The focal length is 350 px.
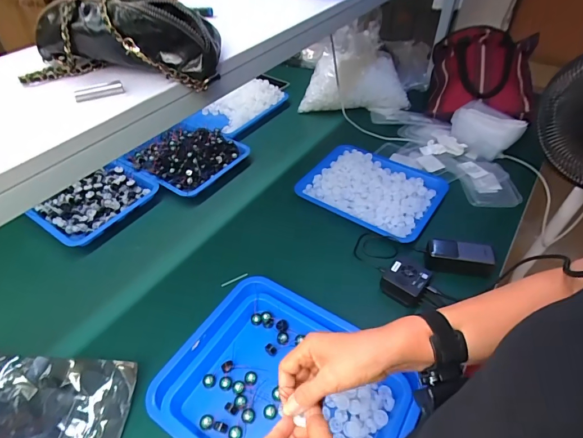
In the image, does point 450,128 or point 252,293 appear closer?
point 252,293

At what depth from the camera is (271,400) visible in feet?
1.85

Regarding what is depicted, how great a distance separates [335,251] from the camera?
31.31 inches

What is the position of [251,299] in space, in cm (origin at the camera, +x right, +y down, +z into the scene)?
(-7.8, 15.6, 68.0)

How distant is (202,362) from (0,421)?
30.9 centimetres

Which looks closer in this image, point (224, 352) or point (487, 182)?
point (224, 352)

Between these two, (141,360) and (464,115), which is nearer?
(141,360)

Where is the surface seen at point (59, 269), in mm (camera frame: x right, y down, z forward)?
(-513, 111, 778)

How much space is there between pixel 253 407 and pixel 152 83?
0.50m

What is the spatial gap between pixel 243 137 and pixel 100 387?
0.69m

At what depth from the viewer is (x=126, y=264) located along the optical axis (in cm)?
83.0

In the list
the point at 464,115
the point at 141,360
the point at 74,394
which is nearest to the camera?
the point at 74,394

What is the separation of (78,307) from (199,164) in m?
0.44

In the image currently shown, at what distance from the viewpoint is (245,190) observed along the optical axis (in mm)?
964

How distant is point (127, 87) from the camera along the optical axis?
1.392 feet

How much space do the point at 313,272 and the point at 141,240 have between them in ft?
1.39

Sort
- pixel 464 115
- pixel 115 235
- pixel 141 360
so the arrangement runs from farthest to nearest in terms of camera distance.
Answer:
pixel 464 115 → pixel 115 235 → pixel 141 360

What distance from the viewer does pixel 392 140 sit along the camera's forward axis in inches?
40.92

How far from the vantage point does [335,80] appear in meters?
1.01

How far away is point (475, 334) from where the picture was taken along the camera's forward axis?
342mm

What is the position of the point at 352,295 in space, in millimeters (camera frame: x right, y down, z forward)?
(127, 157, 717)

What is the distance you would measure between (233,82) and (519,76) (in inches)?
39.08

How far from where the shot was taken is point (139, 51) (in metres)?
0.41
